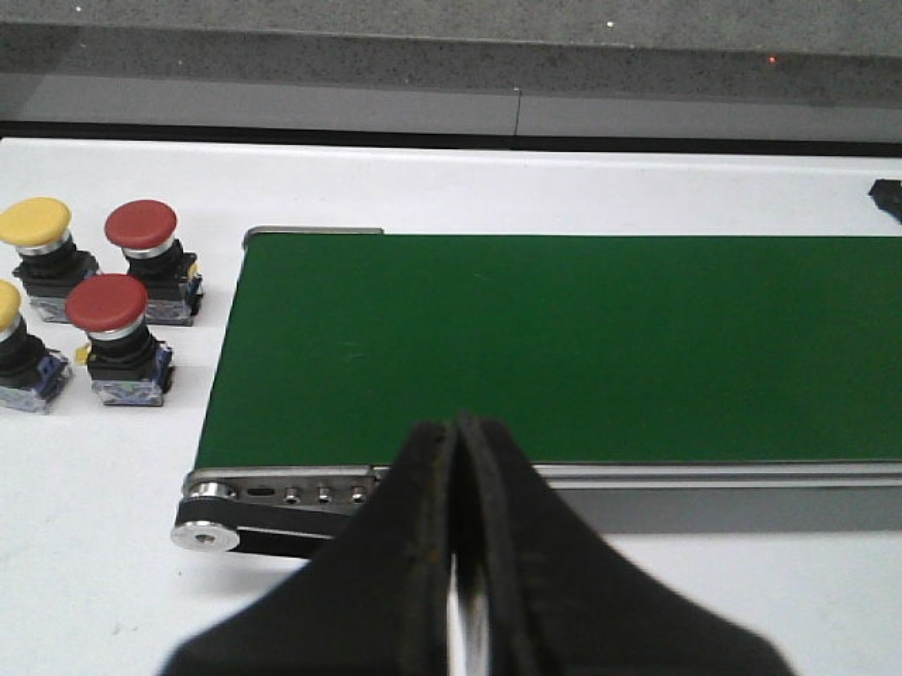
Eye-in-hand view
- Do you agree or disagree: the gripper isn't to the left of the green conveyor belt near (615, 348) in the wrist camera image.
= disagree
- After rotating the image 180 degrees, would the red button near (143, 224) be shown lower than the green conveyor belt near (615, 348)?
= yes
- If you swept your gaze across the photo from one side edge to the other, which edge, left or right, should you start from to reach the yellow button near (35, 221) as late as possible?
= right
- Seen from the camera, does reaching the yellow button near (35, 221) from its right put the hand between the green conveyor belt near (615, 348) and the yellow button near (35, 221)?
= yes
